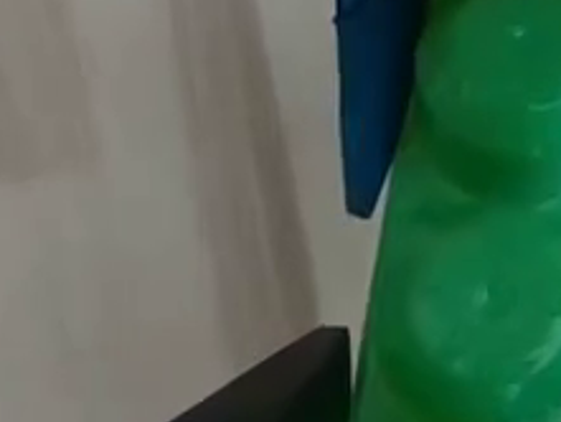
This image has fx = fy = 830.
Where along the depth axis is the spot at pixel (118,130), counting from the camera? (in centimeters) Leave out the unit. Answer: 22.5
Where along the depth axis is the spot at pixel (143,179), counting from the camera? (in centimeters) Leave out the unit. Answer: 22.4
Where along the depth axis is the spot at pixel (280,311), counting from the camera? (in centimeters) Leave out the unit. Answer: 22.2
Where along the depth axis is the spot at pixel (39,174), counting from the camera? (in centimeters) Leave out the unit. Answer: 22.4
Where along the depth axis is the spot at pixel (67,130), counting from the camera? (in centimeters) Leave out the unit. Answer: 22.5
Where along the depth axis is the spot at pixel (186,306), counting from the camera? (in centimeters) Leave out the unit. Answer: 22.2
